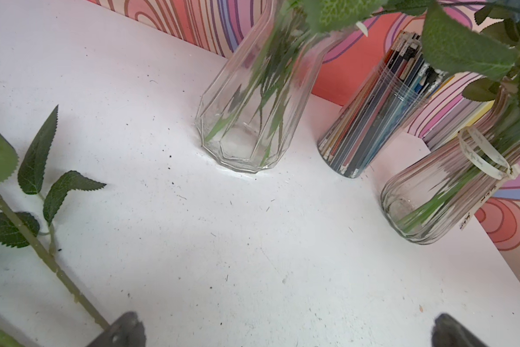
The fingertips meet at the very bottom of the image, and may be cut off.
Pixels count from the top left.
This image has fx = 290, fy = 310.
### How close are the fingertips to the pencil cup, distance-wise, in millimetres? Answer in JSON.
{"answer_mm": 329}

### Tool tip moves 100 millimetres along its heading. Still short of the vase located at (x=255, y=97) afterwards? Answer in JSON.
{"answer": true}

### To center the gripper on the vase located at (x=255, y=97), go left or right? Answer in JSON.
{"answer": "left"}

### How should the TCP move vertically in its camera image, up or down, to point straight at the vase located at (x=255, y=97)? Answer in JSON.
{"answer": "up"}

